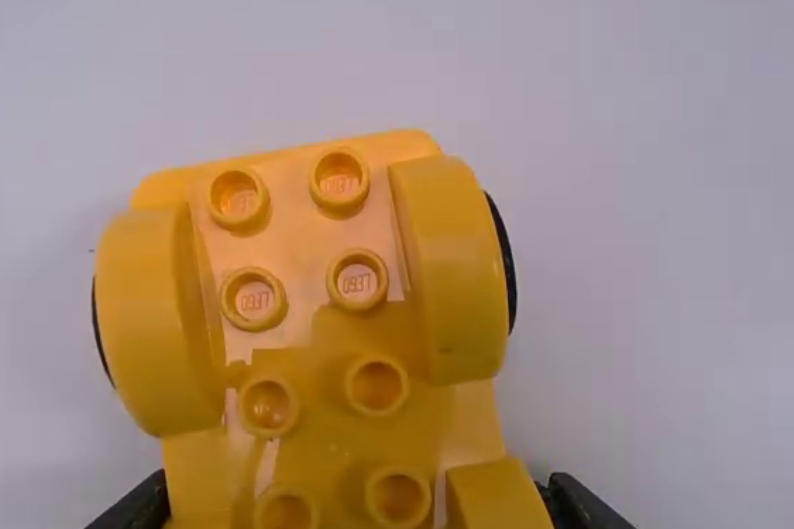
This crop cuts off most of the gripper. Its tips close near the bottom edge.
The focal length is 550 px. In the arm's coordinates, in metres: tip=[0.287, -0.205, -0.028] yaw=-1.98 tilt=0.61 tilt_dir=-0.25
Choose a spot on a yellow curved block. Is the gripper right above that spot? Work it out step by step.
Yellow curved block: at (303, 306)
Where the gripper would land: (357, 505)
Gap right in the picture ~ -0.005 m
Gap up in the picture ~ 0.032 m
Picture right, in the arm's axes = (cos(yaw), sin(yaw)) = (cos(-1.98), sin(-1.98)) = (-0.398, -0.917)
Picture up, in the arm's axes = (-sin(yaw), cos(yaw)) = (0.917, -0.398)
Move = gap right * picture right + gap up * picture up = -0.005 * (-0.398, -0.917) + 0.032 * (0.917, -0.398) = (0.031, -0.008) m
New position = tip + move = (0.287, -0.205) + (0.031, -0.008) = (0.318, -0.213) m
Length of the move = sqrt(0.031**2 + (-0.008)**2) = 0.032 m
Lined up (within 0.02 m)? 0.032 >= 0.02, so no
